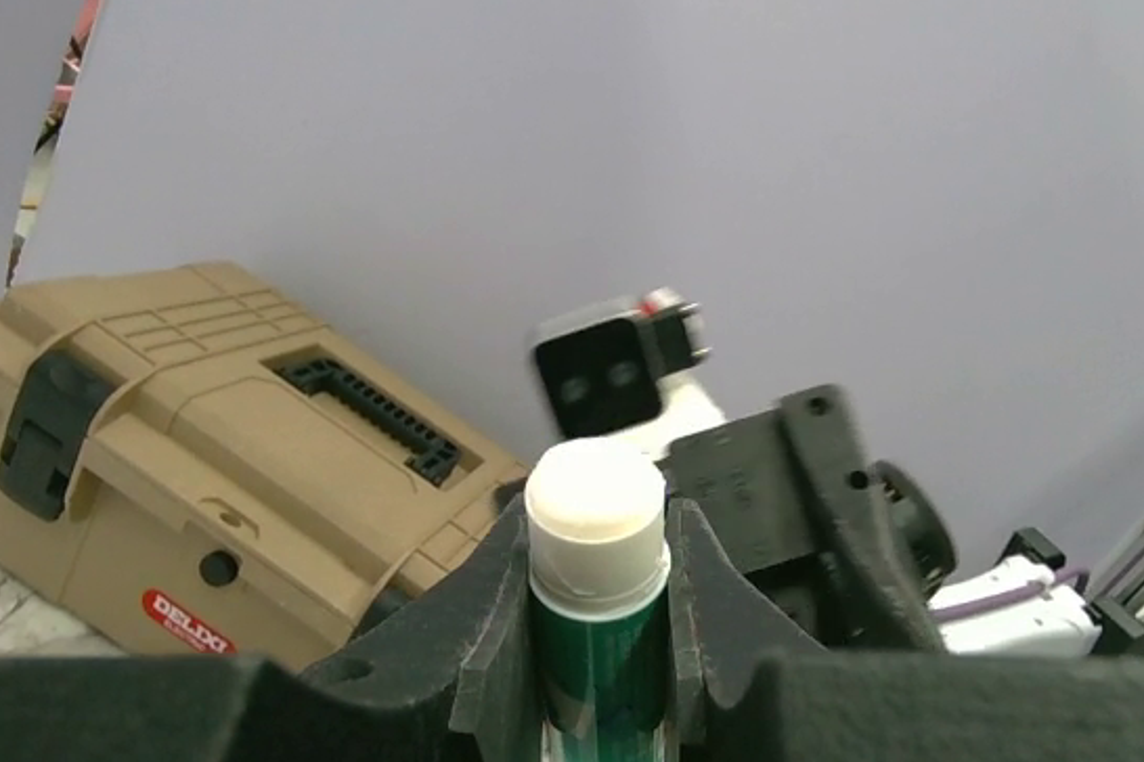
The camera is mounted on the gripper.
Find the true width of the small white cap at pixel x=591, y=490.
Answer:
0.6 inches
